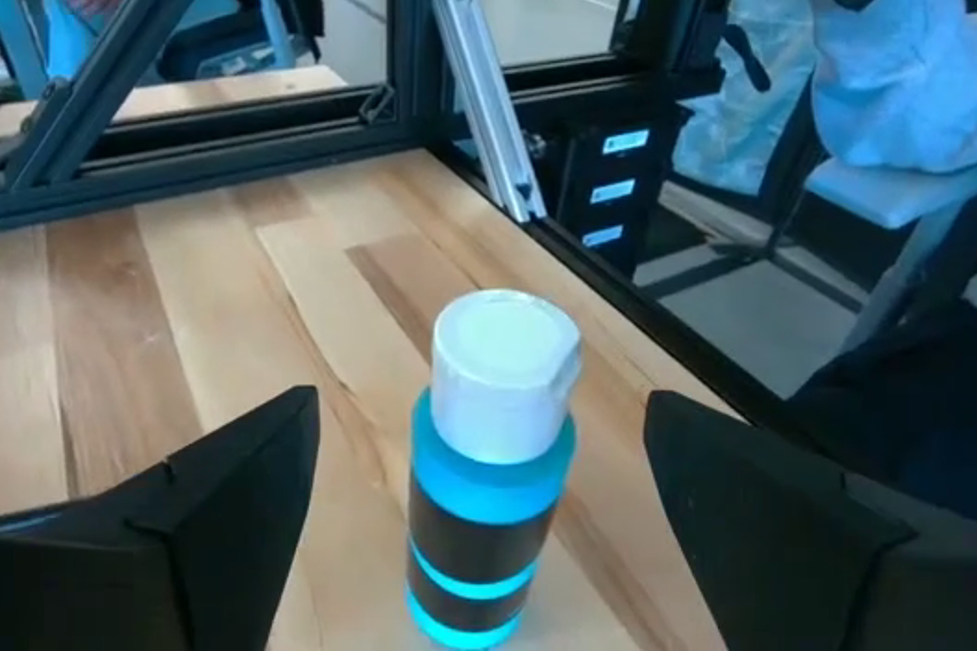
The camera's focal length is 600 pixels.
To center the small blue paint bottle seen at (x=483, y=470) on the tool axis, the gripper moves 0 cm to the left and 1 cm down.
